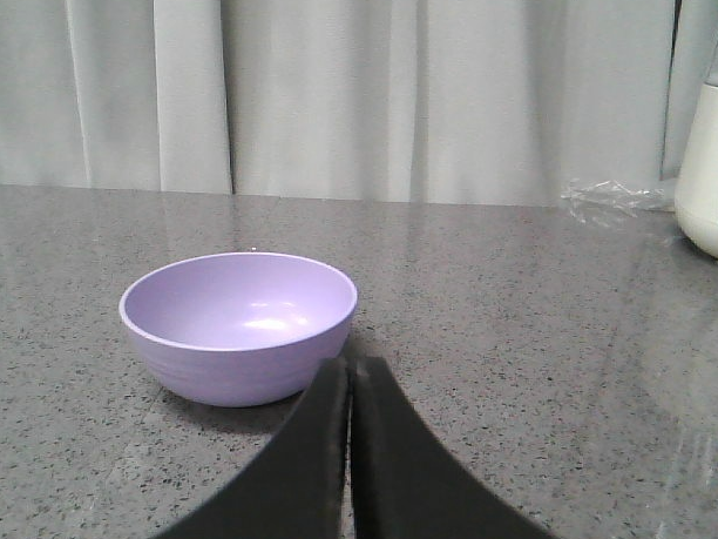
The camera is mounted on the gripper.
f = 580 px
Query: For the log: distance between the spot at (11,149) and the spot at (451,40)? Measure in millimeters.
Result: 578
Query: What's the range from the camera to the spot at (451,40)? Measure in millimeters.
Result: 709
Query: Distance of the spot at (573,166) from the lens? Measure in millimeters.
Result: 769
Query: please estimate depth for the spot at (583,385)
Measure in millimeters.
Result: 368
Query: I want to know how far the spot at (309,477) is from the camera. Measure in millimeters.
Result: 75
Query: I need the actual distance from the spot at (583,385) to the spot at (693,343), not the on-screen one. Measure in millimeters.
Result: 118
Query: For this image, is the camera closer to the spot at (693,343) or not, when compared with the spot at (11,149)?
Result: Yep.
